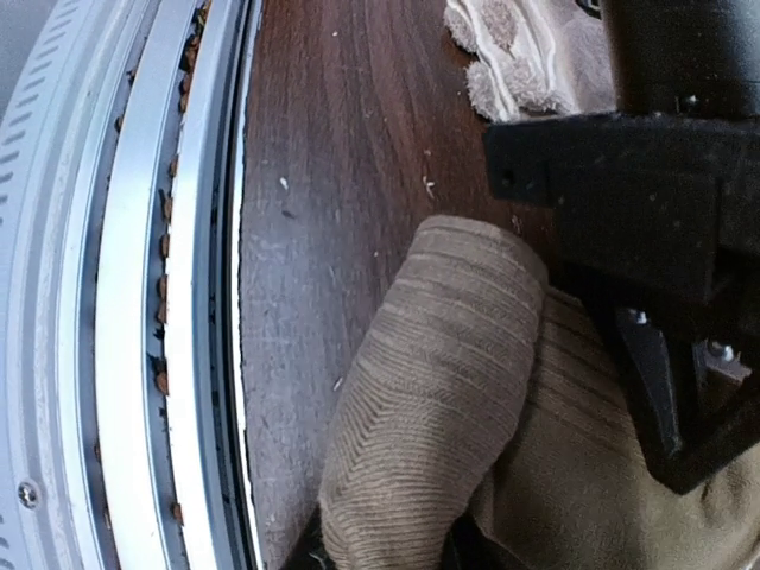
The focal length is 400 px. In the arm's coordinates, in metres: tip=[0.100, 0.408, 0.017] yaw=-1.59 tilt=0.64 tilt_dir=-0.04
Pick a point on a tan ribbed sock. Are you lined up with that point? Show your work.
Tan ribbed sock: at (434, 397)
Going straight down, the gripper lands at: (391, 499)
Offset right in the image ≈ 0.007 m
Offset up in the image ≈ 0.028 m
Image right, in the arm's axes = (cos(yaw), sin(yaw)) = (cos(-1.59), sin(-1.59)) = (-0.019, -1.000)
Image up, in the arm's axes = (-sin(yaw), cos(yaw)) = (1.000, -0.019)
Move = offset right * image right + offset up * image up = 0.007 * (-0.019, -1.000) + 0.028 * (1.000, -0.019) = (0.028, -0.008) m
Target = tip + move = (0.100, 0.408) + (0.028, -0.008) = (0.128, 0.400) m
Length of the move = sqrt(0.028^2 + (-0.008)^2) = 0.029 m
Lined up (within 0.02 m)? 0.029 >= 0.02, so no
